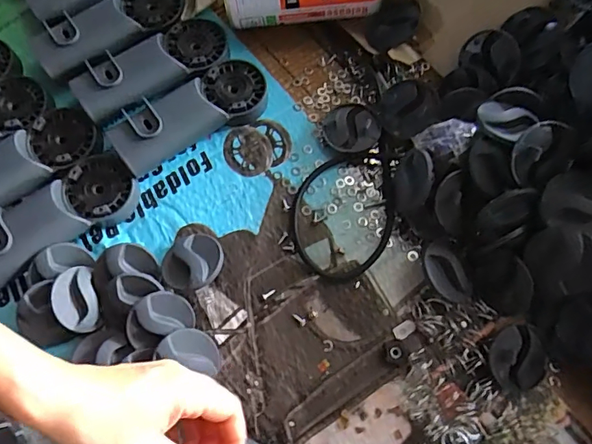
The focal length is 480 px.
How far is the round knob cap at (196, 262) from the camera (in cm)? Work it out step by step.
Endpoints: (162, 262), (223, 261)
Real span ≈ 5.6 cm
Span in the image = sqrt((223 - 162)^2 + (262 - 261)^2) = 61 px
Depth = focal length * real span / span in the image = 480 * 5.6 / 61 = 44.1 cm
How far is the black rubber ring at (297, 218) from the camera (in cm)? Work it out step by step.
Endpoints: (343, 156), (343, 282)
Real span ≈ 12.0 cm
Span in the image = 282 - 156 = 126 px
Depth = focal length * real span / span in the image = 480 * 12.0 / 126 = 45.7 cm
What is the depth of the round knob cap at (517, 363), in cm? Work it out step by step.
Endpoints: (516, 324), (516, 392)
Real span ≈ 5.8 cm
Span in the image = 392 - 324 = 68 px
Depth = focal length * real span / span in the image = 480 * 5.8 / 68 = 40.9 cm
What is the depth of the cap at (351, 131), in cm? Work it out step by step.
Endpoints: (321, 128), (381, 128)
Real span ≈ 6.0 cm
Span in the image = 381 - 321 = 60 px
Depth = focal length * real span / span in the image = 480 * 6.0 / 60 = 48.0 cm
